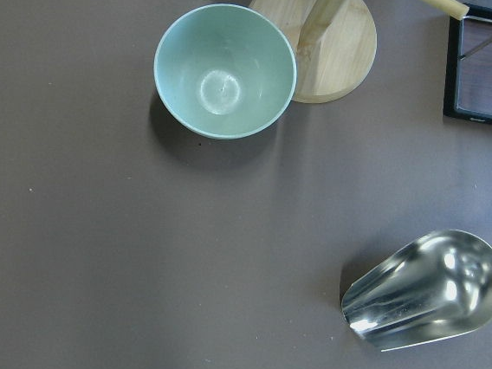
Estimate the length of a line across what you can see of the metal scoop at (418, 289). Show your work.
Real size: about 9.3 cm
Opposite edges: (409, 244), (430, 341)
Size in pixels = sqrt((430 - 409)^2 + (341 - 244)^2) = 99 px
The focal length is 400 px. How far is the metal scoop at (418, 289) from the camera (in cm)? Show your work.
Depth = focal length * real size / size in pixels = 400 * 9.3 / 99 = 37.6 cm
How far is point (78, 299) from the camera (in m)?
0.39
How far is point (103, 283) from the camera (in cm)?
39.0
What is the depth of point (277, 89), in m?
0.40
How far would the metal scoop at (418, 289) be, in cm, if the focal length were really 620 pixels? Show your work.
Depth = focal length * real size / size in pixels = 620 * 9.3 / 99 = 58.2 cm
